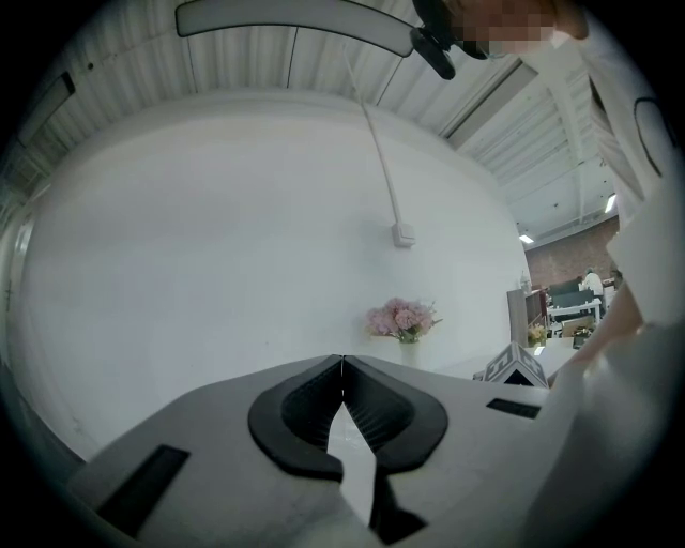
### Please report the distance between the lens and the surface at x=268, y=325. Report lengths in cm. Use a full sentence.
Along the camera's viewing axis, the surface at x=268, y=325 is 44.0 cm out.

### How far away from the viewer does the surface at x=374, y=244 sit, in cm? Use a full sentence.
In this image, the depth of the surface at x=374, y=244 is roughly 60.8 cm.

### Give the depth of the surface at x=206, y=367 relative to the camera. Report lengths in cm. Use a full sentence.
The surface at x=206, y=367 lies at roughly 35.4 cm from the camera.

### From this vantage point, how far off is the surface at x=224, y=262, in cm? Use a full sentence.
The depth of the surface at x=224, y=262 is 44.0 cm.

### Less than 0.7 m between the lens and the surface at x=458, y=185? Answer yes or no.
no

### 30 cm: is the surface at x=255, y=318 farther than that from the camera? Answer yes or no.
yes

